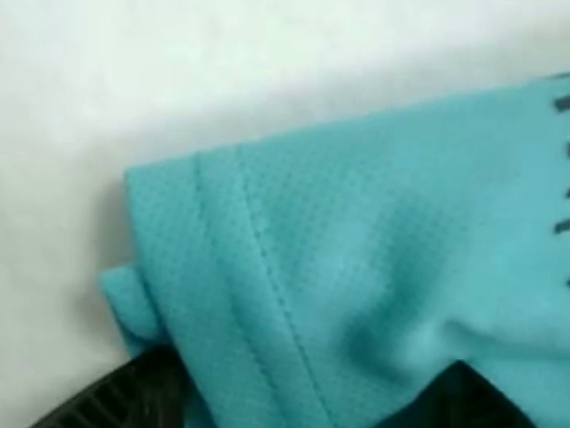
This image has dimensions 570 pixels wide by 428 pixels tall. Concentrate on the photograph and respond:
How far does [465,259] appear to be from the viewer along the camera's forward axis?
0.106 m

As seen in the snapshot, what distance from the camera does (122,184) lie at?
12.1cm

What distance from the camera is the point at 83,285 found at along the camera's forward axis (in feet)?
0.406

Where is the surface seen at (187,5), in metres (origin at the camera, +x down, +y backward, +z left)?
(-0.033, -0.118, 0.016)

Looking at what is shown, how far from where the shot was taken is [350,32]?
12.1cm

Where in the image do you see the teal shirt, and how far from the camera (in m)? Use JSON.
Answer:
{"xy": [344, 302], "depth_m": 0.106}

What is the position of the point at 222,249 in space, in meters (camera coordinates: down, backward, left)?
(0.005, -0.102, 0.009)

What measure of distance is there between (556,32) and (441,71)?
0.063ft

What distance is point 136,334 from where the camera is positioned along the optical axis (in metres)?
0.112

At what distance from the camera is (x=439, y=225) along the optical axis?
10.4cm

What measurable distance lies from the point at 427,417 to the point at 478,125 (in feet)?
0.149

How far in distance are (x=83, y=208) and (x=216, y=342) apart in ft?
0.111

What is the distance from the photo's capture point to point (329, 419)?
113 millimetres

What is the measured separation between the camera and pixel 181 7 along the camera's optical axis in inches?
4.64

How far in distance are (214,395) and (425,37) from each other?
2.64 inches
